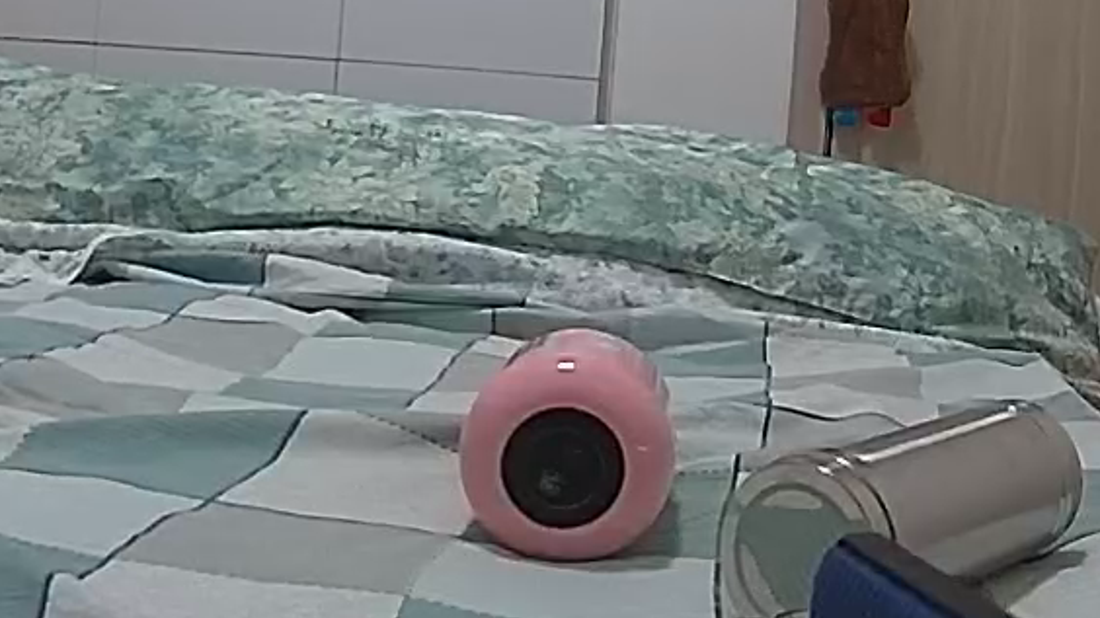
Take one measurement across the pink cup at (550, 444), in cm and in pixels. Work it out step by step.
Actual size ≈ 7.8 cm
Edges: (461, 444), (673, 444)
Size in the image = 673 - 461 = 212 px
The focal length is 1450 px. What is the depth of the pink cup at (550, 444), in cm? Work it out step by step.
Distance from the camera = focal length · actual size / size in the image = 1450 · 7.8 / 212 = 53.3 cm
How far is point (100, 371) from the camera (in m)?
0.789
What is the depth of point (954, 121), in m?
2.160
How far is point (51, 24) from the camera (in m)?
2.465
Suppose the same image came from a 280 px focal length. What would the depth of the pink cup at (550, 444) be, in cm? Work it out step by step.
Distance from the camera = focal length · actual size / size in the image = 280 · 7.8 / 212 = 10.3 cm
